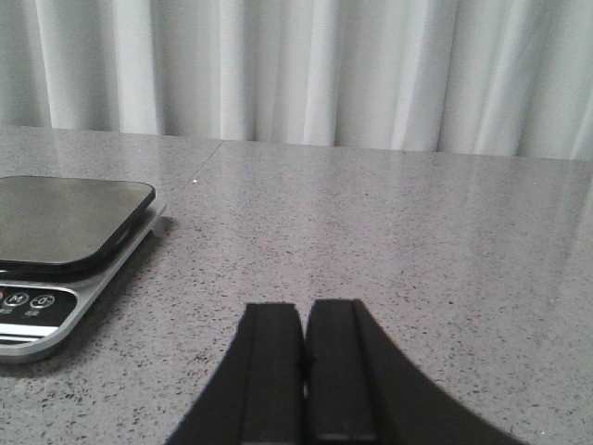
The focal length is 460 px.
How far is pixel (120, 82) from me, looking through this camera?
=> 0.699 meters
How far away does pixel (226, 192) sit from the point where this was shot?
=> 0.499 meters
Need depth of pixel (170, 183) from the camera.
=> 0.516 meters
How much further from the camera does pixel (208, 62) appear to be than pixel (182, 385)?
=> 0.461 meters
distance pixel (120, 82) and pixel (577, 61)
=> 0.673 meters
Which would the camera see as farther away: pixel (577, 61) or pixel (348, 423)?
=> pixel (577, 61)
